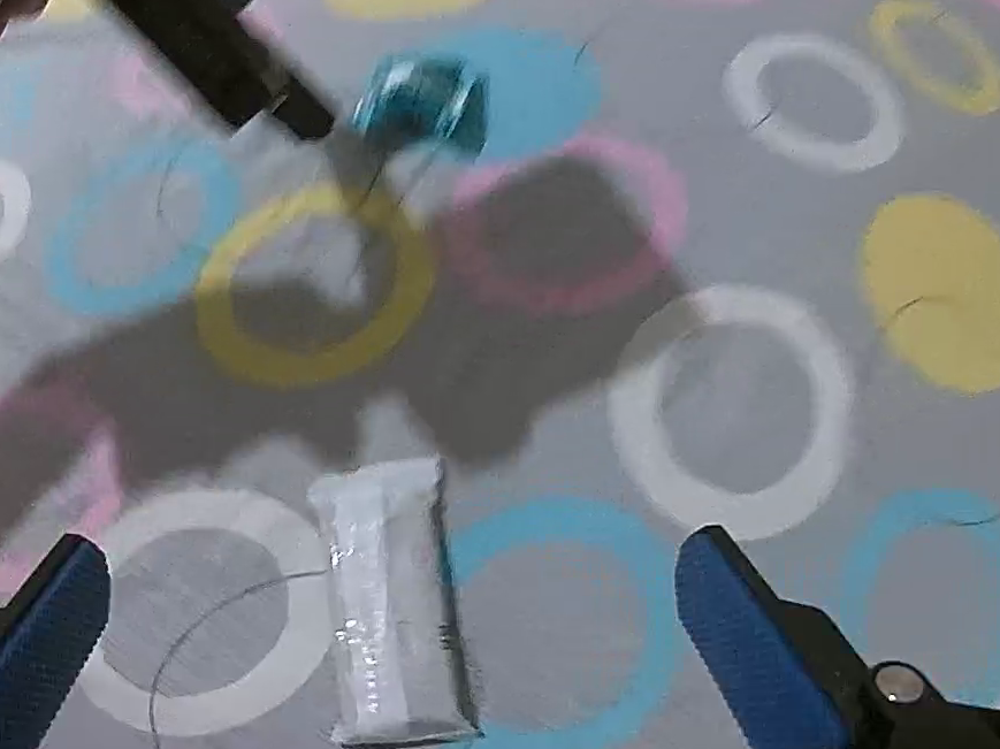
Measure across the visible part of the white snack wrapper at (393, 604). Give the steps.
Actual size ≈ 4.0 cm
Endpoints: (334, 613), (449, 597)
Size in pixels = √((449 − 334)² + (613 − 597)²) = 116 px
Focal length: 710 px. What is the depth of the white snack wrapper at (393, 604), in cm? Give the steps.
Depth = focal length × actual size / size in pixels = 710 × 4.0 / 116 = 24.5 cm
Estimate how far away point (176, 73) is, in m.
0.157
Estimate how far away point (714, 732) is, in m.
0.204
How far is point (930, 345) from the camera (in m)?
0.251
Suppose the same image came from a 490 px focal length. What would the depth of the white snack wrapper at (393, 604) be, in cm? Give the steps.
Depth = focal length × actual size / size in pixels = 490 × 4.0 / 116 = 16.9 cm
